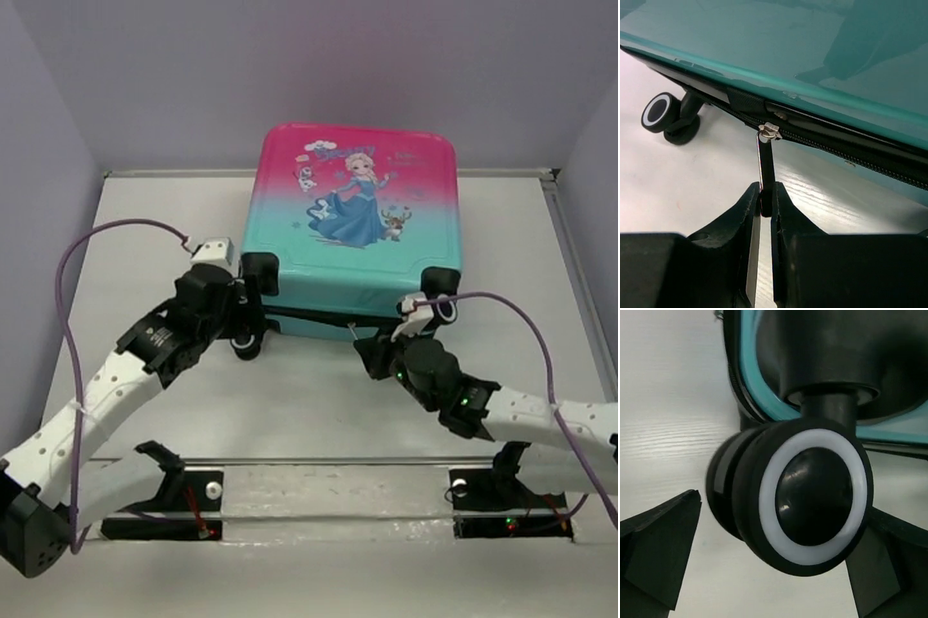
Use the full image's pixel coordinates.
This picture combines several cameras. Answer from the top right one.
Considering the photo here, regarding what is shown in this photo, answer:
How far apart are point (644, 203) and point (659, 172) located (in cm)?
4.5

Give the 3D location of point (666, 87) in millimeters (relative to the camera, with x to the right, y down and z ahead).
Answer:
(-175, -108, 407)

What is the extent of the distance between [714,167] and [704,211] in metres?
0.053

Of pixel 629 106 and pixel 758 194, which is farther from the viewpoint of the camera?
pixel 629 106

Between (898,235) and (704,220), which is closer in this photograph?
(898,235)

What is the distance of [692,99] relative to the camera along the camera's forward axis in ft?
0.984

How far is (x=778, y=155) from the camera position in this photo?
0.918 feet

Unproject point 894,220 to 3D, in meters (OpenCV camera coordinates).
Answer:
(0.104, 0.057, 0.212)

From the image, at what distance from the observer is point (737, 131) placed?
1.035ft

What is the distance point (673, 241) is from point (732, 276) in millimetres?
32

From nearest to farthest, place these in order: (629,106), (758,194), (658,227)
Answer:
(758,194), (658,227), (629,106)

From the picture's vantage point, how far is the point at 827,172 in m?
0.251

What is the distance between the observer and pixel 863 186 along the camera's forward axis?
0.233 m

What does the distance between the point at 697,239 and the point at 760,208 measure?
2.56 inches

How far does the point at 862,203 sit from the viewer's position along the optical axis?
227 mm

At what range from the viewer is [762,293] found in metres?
0.230

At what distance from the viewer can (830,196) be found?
0.788ft
